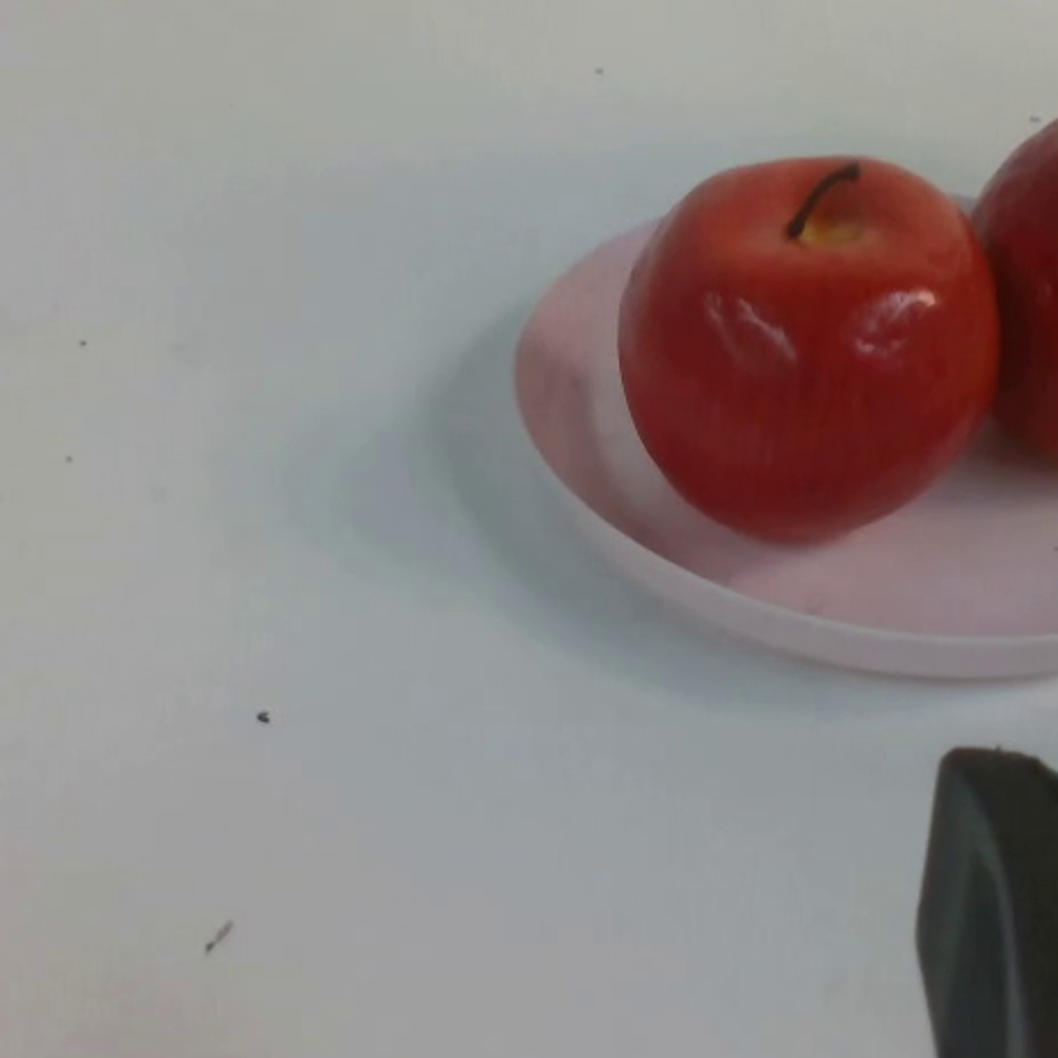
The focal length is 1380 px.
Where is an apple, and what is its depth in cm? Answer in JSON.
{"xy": [807, 318], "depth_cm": 26.3}
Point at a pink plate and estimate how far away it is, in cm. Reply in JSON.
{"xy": [1020, 565], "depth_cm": 30.6}
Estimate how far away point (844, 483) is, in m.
0.280
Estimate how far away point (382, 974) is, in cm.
23.9
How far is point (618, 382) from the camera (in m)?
0.362
